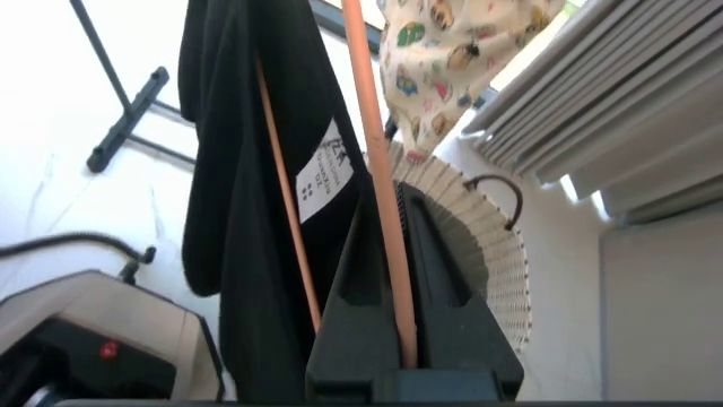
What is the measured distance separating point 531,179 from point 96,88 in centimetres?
223.7

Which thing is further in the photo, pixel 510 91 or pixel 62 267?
pixel 510 91

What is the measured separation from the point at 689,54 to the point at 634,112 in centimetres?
32.8

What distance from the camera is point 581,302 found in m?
2.067

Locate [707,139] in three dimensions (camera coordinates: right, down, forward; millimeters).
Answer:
(1785, -323, 1840)

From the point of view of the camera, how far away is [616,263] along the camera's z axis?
216.9 centimetres

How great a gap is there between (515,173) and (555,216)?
35.5cm

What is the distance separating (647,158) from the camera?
203.8 centimetres

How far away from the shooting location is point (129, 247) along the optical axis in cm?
91.0

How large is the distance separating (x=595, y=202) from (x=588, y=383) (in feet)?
3.677

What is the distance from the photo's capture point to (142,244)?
0.922 meters

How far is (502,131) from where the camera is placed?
6.958 feet

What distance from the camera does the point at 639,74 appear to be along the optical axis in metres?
1.657

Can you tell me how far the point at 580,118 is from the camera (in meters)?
1.918

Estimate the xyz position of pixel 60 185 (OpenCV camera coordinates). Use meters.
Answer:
(-0.723, -0.042, 0.880)

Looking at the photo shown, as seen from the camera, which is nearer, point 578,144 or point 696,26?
point 696,26

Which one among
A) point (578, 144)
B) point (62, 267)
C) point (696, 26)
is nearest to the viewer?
point (62, 267)

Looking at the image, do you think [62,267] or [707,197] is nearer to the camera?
[62,267]

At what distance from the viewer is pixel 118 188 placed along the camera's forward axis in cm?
91.8

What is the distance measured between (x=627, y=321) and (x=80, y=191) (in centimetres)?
248.2

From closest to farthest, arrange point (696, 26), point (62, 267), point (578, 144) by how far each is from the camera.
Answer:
point (62, 267)
point (696, 26)
point (578, 144)

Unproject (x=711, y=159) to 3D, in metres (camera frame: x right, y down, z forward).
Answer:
(1.892, -0.230, 1.932)

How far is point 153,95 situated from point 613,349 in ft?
7.934
